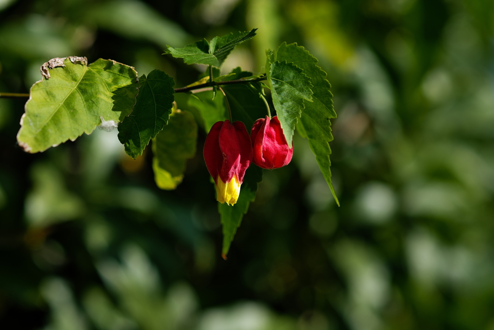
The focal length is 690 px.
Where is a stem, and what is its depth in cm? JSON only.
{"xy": [218, 83], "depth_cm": 34.2}
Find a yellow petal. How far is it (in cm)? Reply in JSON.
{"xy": [228, 191], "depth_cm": 33.6}
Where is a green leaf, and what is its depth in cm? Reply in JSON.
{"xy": [314, 109], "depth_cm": 32.8}
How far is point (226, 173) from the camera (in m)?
0.335
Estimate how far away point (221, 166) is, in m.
0.341
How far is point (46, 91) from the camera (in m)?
0.304
